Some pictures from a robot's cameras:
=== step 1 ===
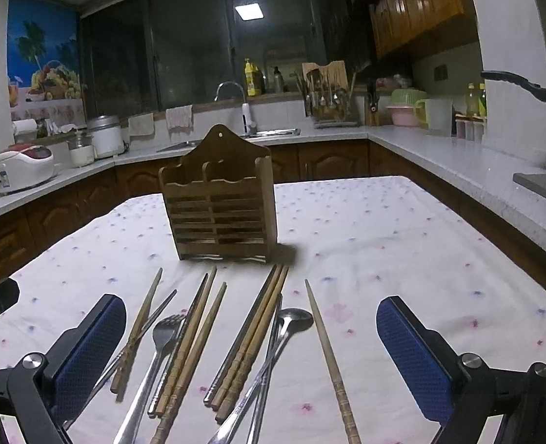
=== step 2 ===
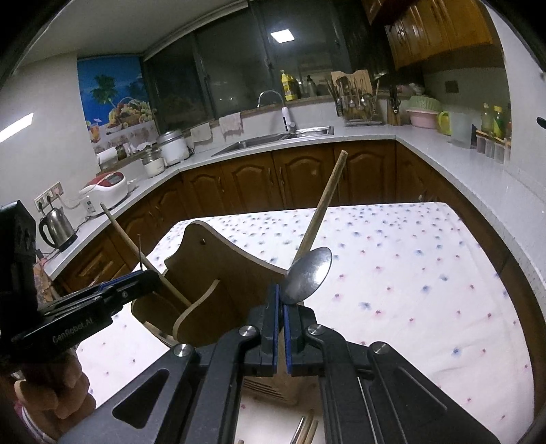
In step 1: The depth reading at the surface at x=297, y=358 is 236 millimeters.
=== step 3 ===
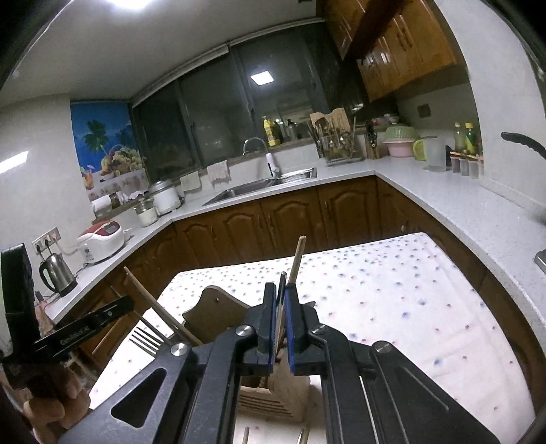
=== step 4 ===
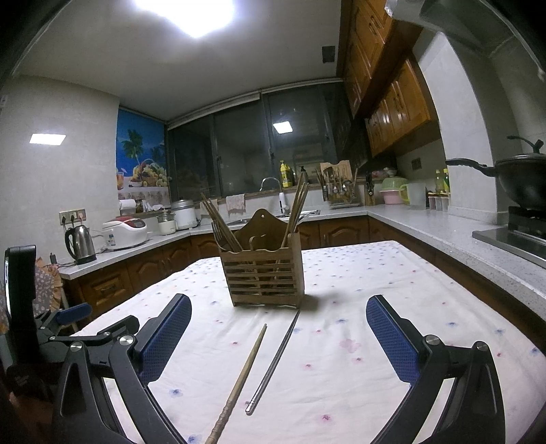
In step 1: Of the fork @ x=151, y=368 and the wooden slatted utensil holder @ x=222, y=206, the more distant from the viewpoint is the wooden slatted utensil holder.
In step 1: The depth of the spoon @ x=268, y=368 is 227 millimeters.
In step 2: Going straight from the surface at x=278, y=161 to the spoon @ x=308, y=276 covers 1154 millimeters.
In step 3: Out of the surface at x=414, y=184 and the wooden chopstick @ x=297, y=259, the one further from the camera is the surface at x=414, y=184.
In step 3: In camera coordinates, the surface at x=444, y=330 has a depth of 220 millimeters.
